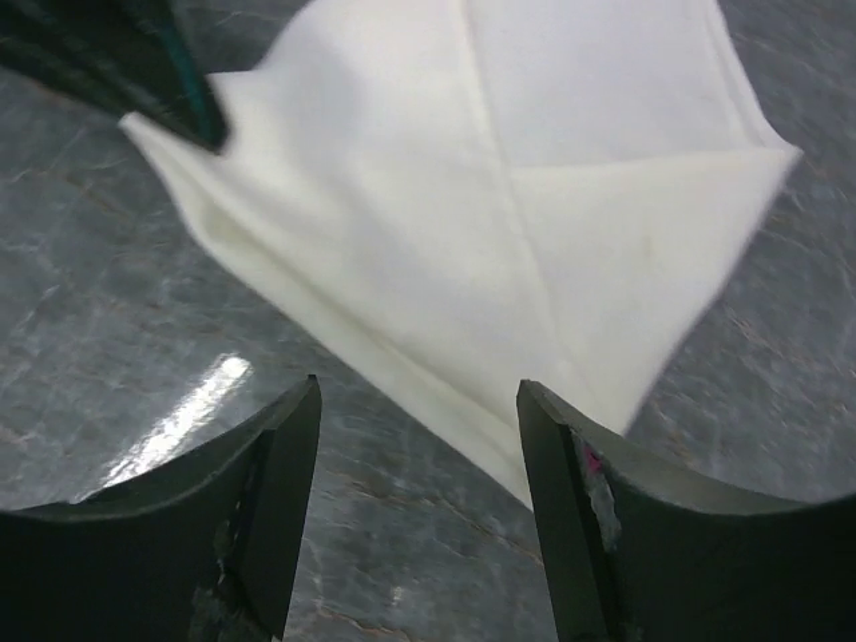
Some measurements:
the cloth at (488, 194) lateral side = Right.
